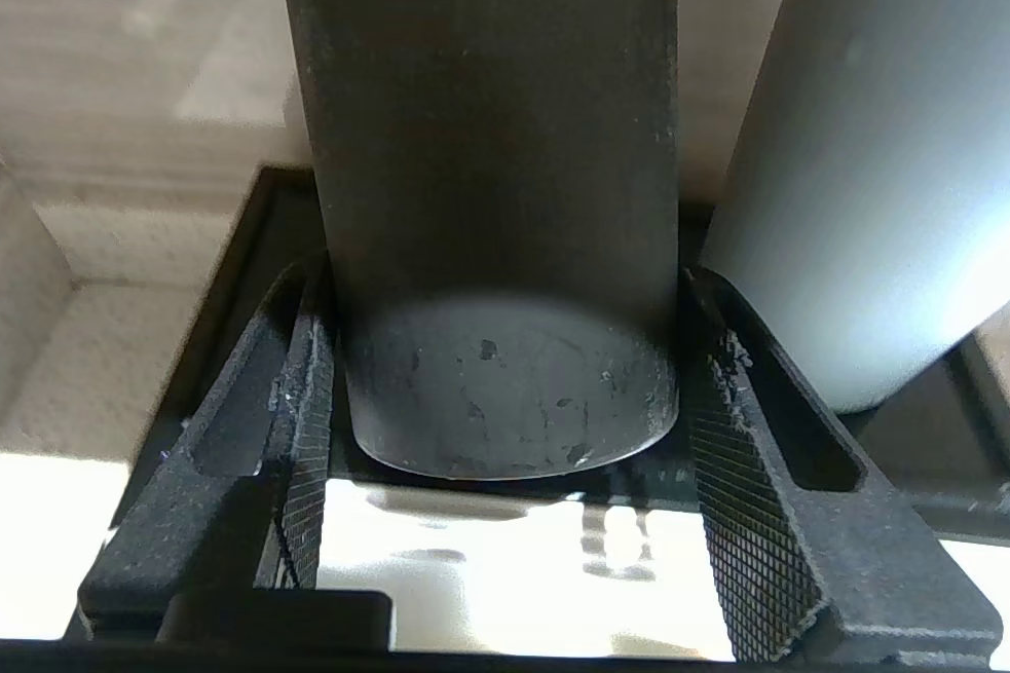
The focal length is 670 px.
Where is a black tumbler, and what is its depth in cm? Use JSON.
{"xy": [484, 39], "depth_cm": 9.5}
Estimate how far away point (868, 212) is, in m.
0.122
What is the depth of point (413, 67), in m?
0.099
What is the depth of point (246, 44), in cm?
20.1
